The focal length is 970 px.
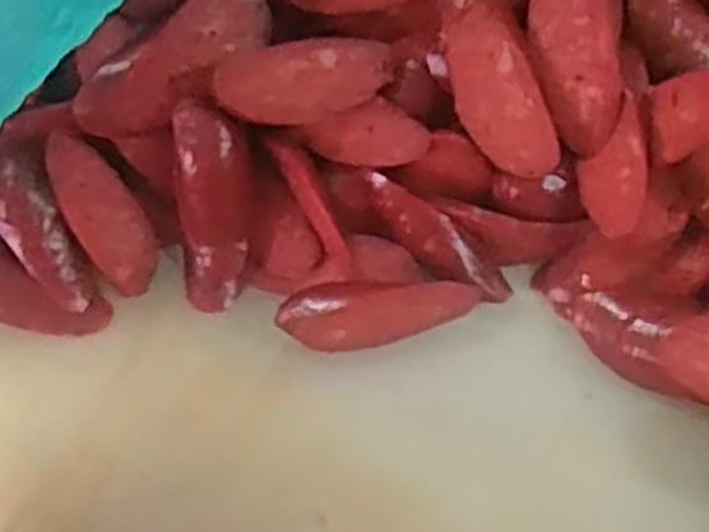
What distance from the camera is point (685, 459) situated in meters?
0.397

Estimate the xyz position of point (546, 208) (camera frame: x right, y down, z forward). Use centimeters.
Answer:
(8.1, -2.4, 40.7)

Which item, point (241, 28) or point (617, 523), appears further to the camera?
point (241, 28)

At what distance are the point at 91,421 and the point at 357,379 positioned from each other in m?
0.110

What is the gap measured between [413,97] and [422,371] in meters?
0.120

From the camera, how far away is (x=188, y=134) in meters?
0.408

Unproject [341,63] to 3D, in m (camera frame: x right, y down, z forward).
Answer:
(-0.005, -0.085, 0.411)

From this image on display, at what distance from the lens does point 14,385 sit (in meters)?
0.412

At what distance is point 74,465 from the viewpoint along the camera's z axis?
39.8 centimetres

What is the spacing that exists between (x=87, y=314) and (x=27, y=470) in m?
0.069

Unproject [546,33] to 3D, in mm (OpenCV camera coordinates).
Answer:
(78, -95, 394)

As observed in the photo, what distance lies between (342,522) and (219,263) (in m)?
0.123

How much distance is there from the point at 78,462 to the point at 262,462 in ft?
0.242

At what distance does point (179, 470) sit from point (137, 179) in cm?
12.4

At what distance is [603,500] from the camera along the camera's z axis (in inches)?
15.36

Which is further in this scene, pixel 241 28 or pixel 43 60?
pixel 241 28

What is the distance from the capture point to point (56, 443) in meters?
0.401

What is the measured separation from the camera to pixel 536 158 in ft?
1.293

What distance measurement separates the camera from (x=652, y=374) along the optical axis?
0.399 meters

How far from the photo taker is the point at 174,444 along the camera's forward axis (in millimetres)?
400
